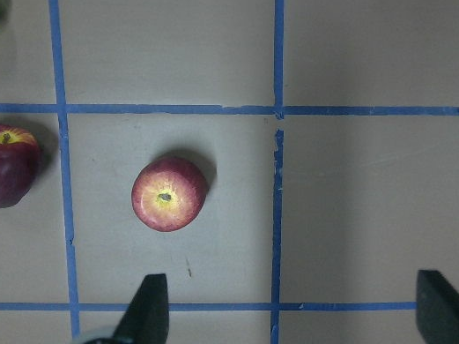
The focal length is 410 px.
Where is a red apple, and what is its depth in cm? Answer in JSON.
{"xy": [7, 153], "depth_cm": 40.7}
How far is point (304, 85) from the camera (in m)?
0.453
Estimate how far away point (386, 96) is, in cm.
45.7
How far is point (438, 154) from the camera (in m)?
0.469
